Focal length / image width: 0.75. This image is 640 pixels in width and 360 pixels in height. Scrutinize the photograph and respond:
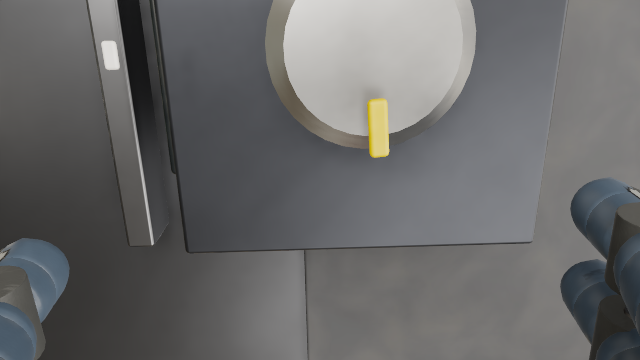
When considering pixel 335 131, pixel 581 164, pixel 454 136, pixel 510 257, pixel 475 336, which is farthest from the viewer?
pixel 475 336

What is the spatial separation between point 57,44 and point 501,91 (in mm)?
244

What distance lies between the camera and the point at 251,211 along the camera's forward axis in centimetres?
18.6

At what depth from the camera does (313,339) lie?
34.5 centimetres

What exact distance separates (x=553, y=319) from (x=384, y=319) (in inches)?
4.77

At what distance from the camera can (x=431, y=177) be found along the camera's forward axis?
183 millimetres

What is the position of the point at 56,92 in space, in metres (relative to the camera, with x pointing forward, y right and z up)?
(0.287, -0.156, 0.052)

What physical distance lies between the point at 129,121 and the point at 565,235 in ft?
0.922

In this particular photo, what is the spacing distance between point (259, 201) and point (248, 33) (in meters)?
0.061

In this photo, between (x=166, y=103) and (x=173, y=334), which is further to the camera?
(x=173, y=334)

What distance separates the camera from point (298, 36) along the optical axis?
13.9 cm

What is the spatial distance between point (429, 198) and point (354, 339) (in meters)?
0.193

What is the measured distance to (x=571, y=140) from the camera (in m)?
0.299

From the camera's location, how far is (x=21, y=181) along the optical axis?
12.00 inches

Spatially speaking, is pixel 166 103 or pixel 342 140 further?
pixel 166 103

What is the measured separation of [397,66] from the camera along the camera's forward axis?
0.143m

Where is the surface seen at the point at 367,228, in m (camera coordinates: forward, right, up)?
(0.190, 0.019, -0.019)

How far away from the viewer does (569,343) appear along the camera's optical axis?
0.352 metres

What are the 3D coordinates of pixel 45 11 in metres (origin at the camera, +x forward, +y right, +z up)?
(0.271, -0.154, 0.095)

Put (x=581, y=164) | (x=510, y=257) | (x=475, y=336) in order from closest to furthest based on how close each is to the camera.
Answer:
(x=581, y=164) < (x=510, y=257) < (x=475, y=336)

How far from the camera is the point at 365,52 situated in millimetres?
141

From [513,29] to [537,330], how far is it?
10.17 inches

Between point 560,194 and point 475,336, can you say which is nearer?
point 560,194
